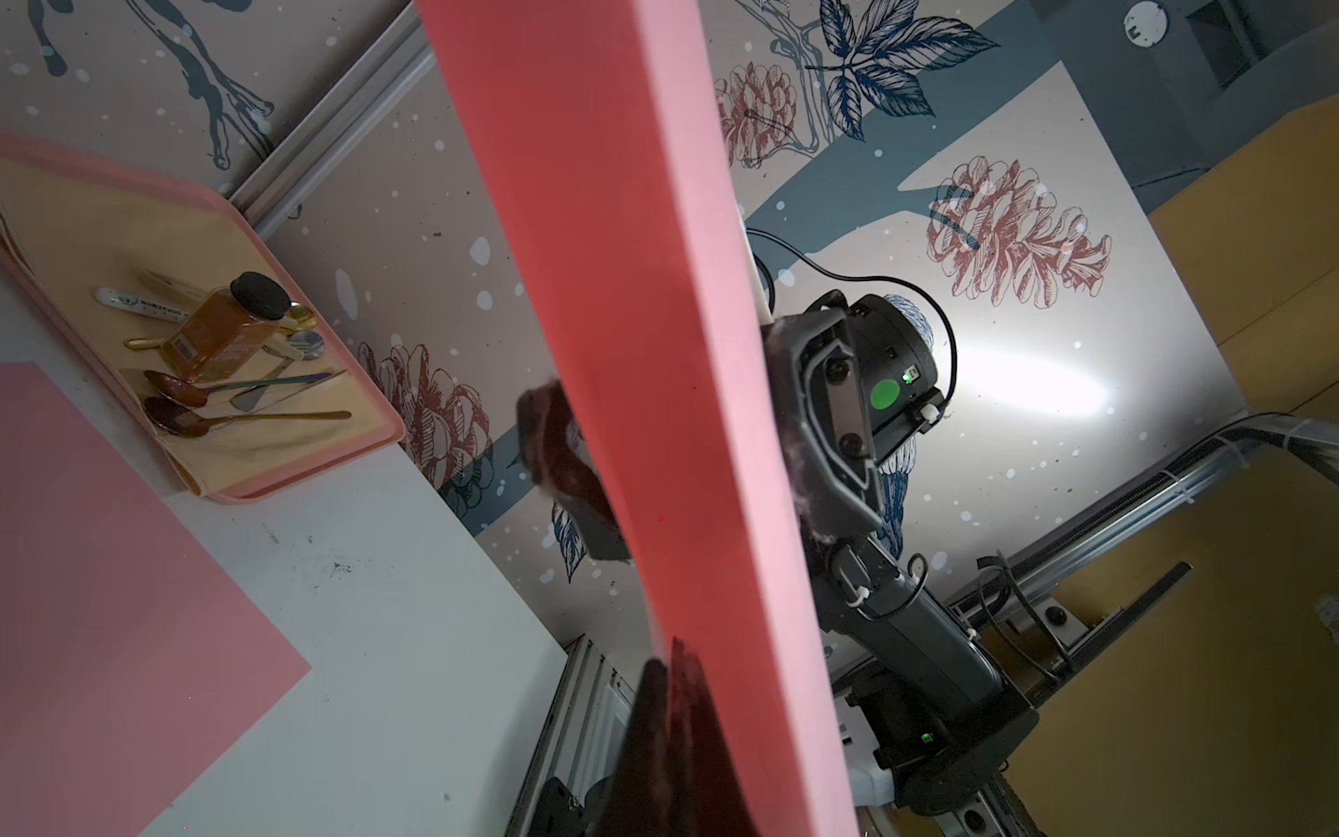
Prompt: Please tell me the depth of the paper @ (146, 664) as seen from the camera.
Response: around 12.1 in

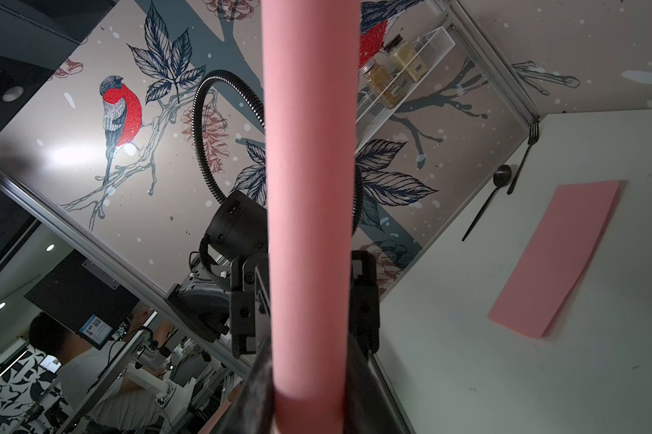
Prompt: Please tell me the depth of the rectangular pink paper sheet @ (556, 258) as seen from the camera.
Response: around 20.4 in

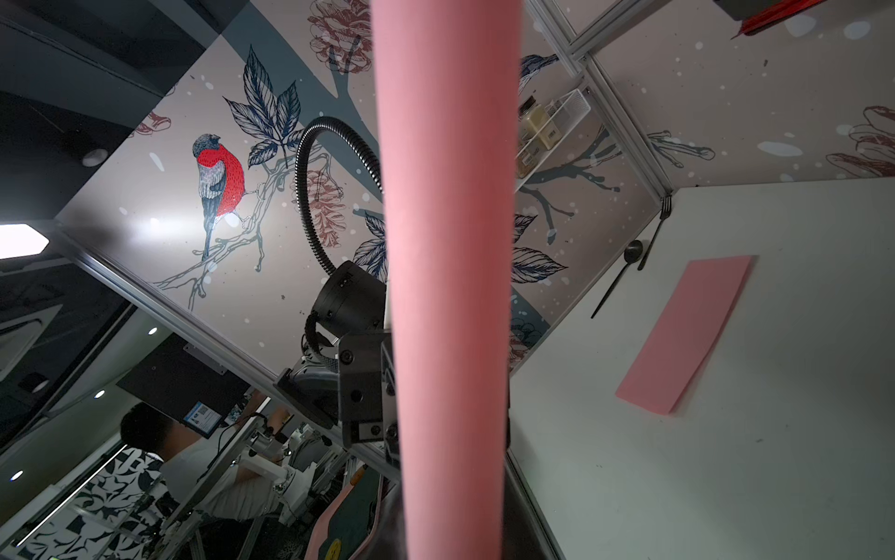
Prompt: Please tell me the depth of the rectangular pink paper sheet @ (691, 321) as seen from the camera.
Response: around 21.1 in

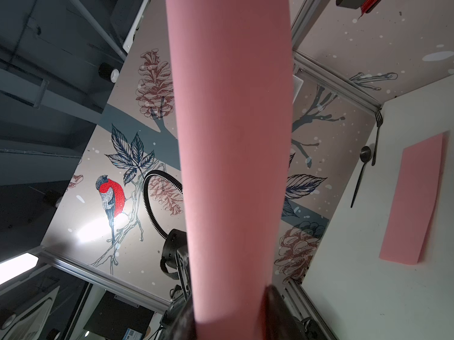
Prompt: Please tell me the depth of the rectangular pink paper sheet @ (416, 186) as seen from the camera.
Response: around 19.3 in

